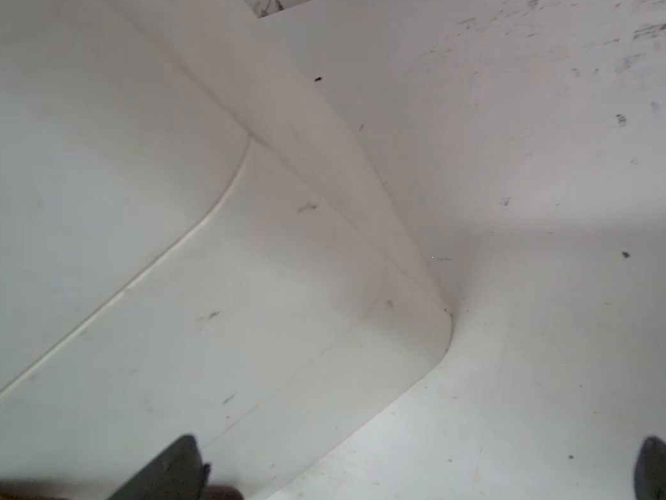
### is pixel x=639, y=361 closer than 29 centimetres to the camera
yes

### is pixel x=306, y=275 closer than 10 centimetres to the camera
no

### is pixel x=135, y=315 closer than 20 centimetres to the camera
yes

